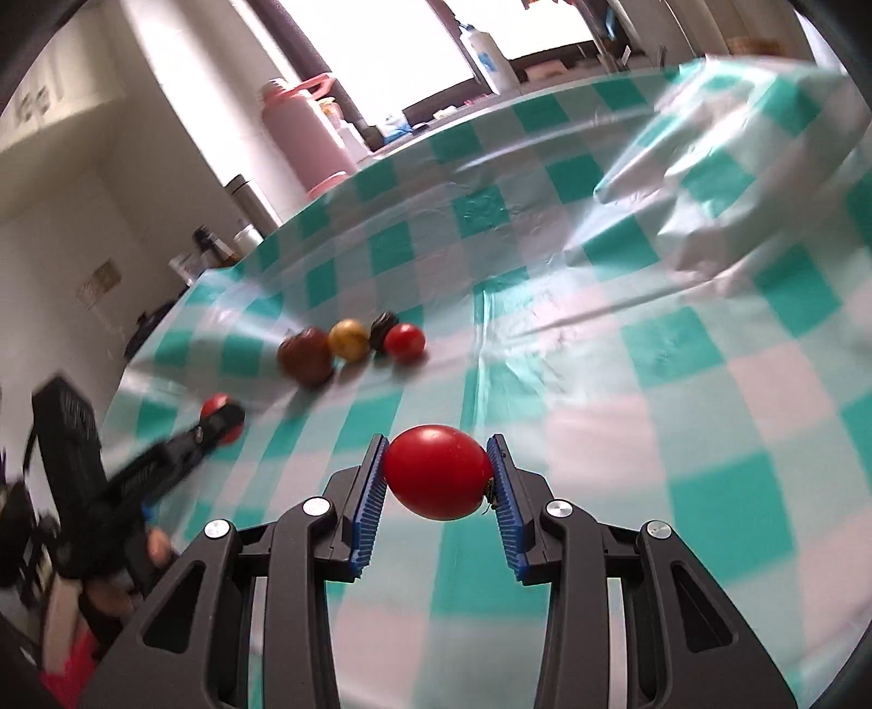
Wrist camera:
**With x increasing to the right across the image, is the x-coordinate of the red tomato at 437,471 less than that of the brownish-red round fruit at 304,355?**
No.

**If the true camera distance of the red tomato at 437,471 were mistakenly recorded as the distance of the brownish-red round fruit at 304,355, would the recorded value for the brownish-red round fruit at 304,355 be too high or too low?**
Too low.

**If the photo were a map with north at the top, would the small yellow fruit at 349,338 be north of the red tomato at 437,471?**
Yes.

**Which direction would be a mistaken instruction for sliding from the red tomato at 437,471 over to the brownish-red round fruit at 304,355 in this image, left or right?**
Right.

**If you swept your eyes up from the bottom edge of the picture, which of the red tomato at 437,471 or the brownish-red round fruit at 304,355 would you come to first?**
The red tomato.

